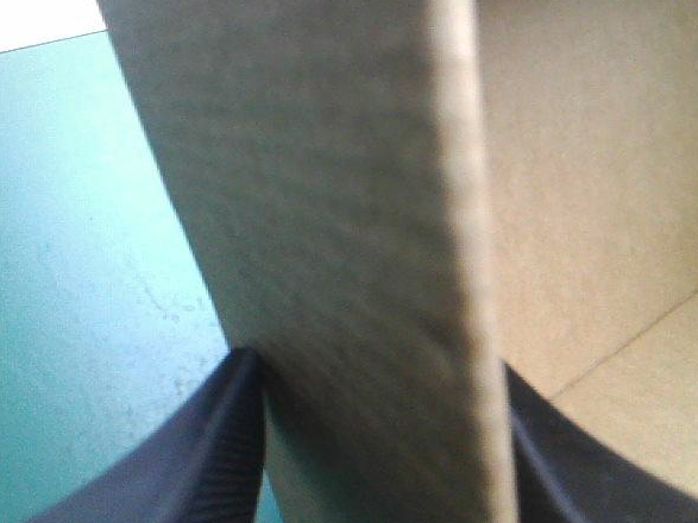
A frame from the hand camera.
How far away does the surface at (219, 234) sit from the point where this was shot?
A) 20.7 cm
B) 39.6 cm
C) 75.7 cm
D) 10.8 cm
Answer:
D)
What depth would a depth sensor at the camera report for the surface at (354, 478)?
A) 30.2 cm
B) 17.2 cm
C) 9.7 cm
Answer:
C)
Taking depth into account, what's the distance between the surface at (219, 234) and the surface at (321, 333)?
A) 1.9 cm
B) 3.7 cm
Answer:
B)
